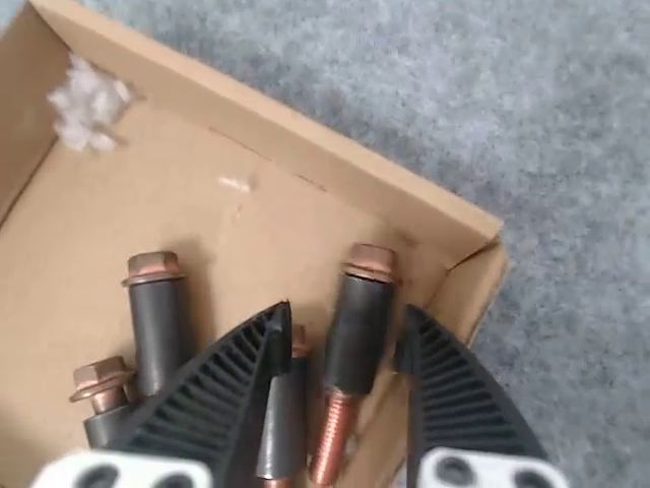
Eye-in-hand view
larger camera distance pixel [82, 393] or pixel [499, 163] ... pixel [499, 163]
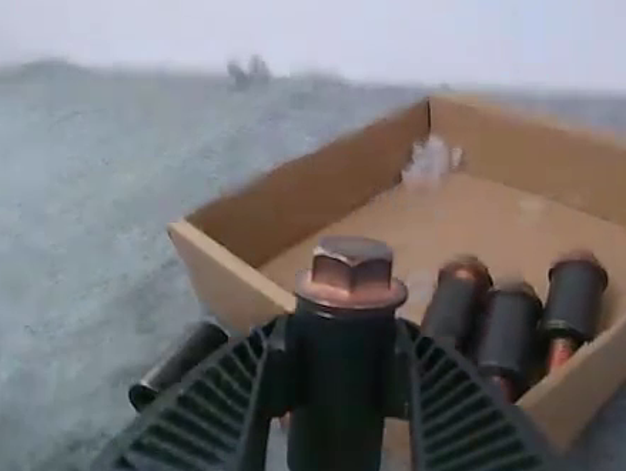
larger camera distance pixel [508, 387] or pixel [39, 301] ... pixel [39, 301]
